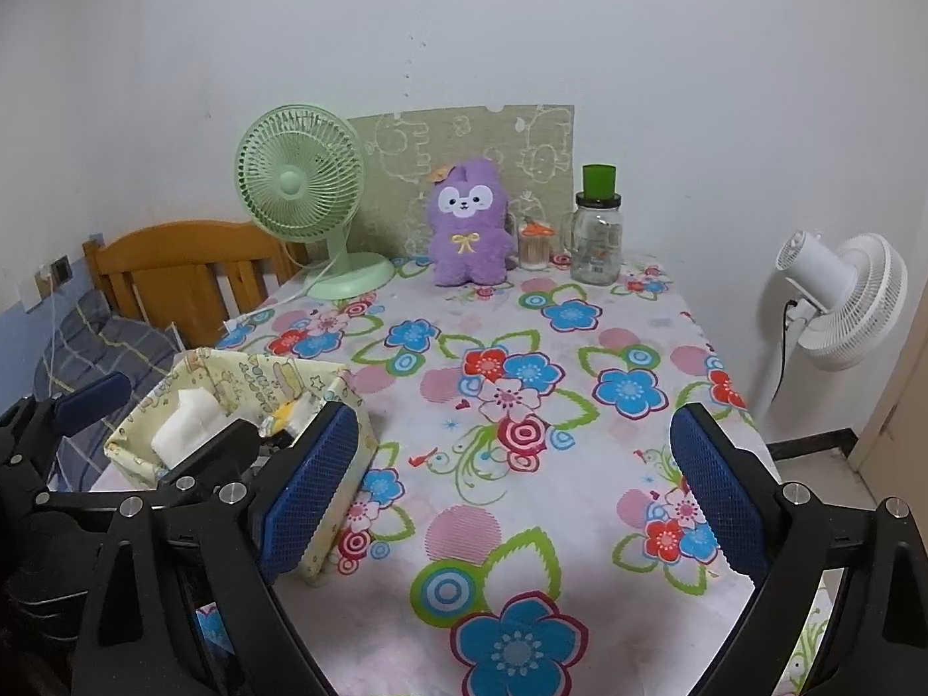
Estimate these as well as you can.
Q: Does the purple plush toy stretch wider than 270 millimeters? True or false?
A: False
Q: How far back from the lens is the green fan?
A: The green fan sits about 504 millimeters away.
